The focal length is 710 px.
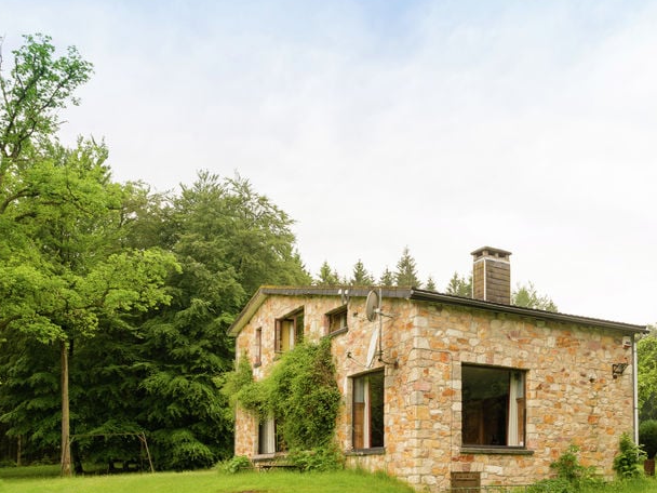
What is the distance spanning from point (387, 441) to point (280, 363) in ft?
18.3

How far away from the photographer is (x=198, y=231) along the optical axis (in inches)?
1463

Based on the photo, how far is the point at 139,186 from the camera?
38160 millimetres

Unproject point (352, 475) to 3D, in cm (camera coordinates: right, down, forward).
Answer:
(59, 553, 1698)

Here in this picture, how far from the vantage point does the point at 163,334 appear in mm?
34985

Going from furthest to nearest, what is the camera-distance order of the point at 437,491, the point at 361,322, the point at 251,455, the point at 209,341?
the point at 209,341 > the point at 251,455 > the point at 361,322 > the point at 437,491

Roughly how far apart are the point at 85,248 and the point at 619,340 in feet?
79.1

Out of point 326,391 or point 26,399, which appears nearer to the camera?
point 326,391

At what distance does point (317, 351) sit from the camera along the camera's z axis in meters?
20.2

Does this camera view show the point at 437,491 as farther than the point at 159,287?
No

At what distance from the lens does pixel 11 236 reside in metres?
27.5

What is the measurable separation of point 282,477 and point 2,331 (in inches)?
760

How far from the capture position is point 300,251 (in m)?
57.7

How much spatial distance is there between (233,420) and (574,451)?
1400cm

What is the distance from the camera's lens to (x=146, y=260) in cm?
2958

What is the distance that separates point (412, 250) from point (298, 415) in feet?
185

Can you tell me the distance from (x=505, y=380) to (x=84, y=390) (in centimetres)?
2348

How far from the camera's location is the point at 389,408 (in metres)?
16.8

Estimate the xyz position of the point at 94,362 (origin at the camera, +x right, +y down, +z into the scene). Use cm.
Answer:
(-1155, 580, 3606)

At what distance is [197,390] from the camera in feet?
109

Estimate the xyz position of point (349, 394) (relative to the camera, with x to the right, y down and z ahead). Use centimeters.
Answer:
(57, 391, 1871)

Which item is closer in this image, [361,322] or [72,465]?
[361,322]

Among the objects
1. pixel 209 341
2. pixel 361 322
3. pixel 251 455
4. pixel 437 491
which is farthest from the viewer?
pixel 209 341
